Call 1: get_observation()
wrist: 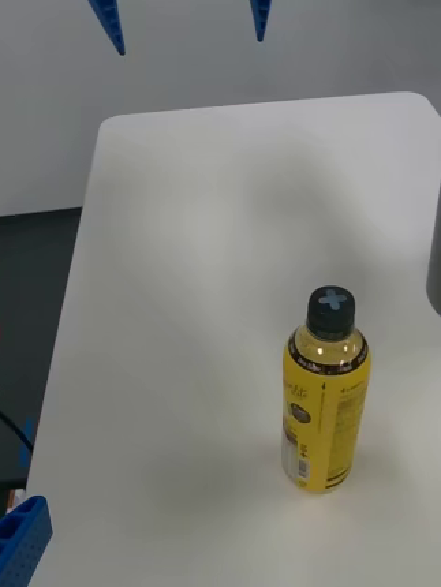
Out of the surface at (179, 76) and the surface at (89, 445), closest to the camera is the surface at (89, 445).
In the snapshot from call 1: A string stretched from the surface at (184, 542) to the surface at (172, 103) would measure one hundred sixty-eight centimetres.
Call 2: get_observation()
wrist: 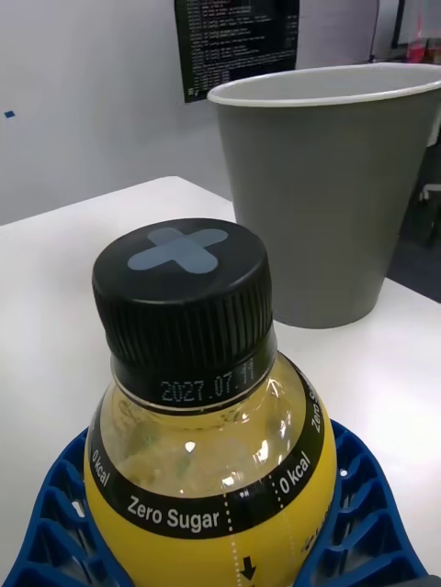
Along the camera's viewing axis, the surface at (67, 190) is one hundred fifty-four centimetres out.
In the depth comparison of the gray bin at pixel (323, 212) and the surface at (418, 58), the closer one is the gray bin at pixel (323, 212).
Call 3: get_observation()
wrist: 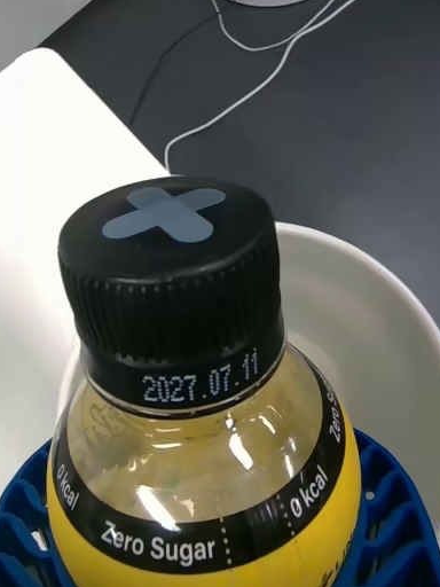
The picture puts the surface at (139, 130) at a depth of one hundred forty centimetres.
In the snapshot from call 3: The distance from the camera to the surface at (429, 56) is one hundred thirty-one centimetres.
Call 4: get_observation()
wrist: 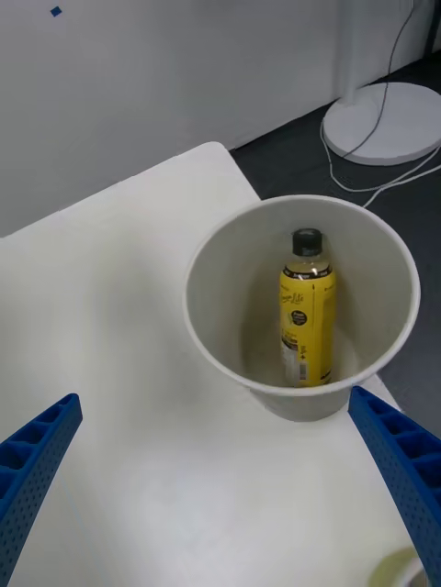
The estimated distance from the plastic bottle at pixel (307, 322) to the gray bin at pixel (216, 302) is ten centimetres.
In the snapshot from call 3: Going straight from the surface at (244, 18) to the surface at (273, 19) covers ten centimetres.
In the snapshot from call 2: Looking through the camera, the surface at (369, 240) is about thirty-two centimetres away.
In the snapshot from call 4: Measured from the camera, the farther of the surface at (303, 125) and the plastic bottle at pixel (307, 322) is the surface at (303, 125).
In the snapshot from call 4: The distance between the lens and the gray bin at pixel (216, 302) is forty-one centimetres.
